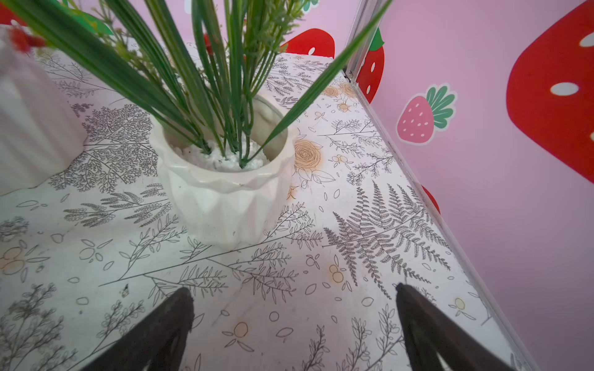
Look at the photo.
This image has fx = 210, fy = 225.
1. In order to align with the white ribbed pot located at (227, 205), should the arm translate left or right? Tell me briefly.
Pretty sure it's left.
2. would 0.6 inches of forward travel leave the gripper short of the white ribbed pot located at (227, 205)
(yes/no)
yes
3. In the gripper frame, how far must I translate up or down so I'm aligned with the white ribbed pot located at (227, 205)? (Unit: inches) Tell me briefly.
Moving 1.0 inches up aligns it.
